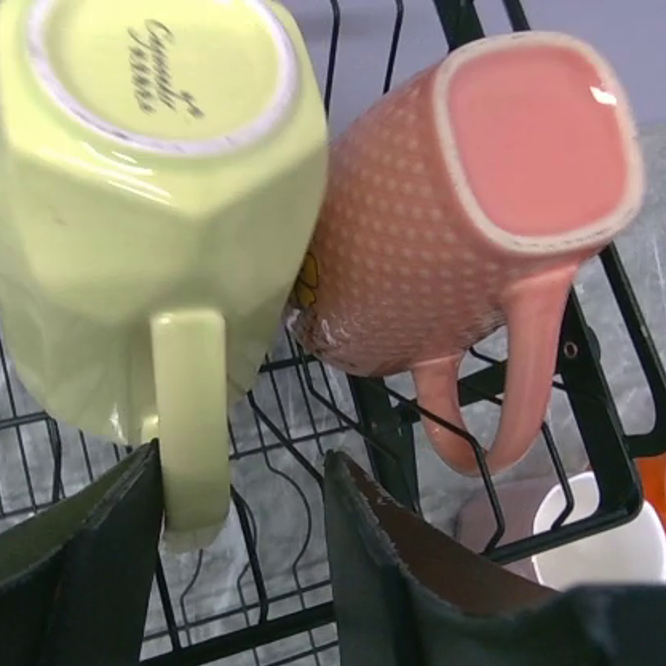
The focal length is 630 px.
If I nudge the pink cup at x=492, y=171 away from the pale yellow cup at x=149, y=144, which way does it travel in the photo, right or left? right
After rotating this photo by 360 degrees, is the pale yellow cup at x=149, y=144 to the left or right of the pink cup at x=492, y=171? left
